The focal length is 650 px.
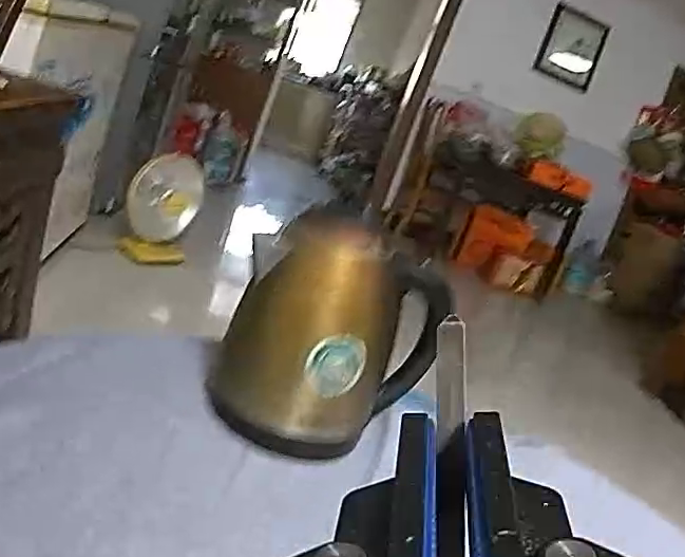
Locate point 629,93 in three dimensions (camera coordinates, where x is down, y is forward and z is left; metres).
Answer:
(-1.417, 4.441, -2.153)

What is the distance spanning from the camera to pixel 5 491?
1.259ft

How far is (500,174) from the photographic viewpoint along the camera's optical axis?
12.835ft

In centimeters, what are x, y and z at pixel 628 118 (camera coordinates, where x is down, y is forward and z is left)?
(-122.8, 450.2, -216.0)

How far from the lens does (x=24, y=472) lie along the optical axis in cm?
40.9

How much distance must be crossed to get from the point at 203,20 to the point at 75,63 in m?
1.97

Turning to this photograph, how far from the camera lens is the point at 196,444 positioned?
52.6 centimetres

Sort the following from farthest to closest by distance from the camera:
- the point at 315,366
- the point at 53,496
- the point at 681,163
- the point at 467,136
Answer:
the point at 681,163
the point at 467,136
the point at 315,366
the point at 53,496

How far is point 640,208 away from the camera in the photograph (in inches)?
186.64

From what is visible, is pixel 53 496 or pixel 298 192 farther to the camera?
pixel 298 192

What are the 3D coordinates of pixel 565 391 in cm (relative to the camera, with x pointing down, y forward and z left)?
(50.5, 270.8, -97.1)

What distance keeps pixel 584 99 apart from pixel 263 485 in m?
4.60

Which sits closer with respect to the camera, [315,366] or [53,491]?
[53,491]

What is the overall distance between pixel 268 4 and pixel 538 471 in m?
4.12

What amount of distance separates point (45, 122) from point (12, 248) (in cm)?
16.2

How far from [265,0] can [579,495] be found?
4167 millimetres

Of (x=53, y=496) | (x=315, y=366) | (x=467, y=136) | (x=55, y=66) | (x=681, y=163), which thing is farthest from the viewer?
(x=681, y=163)

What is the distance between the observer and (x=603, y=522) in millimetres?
593

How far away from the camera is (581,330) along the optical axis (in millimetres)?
3804

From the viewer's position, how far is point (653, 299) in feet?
14.53

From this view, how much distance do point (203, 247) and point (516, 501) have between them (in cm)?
286.3

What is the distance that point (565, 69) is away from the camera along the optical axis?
4.36m

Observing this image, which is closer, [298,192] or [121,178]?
[121,178]
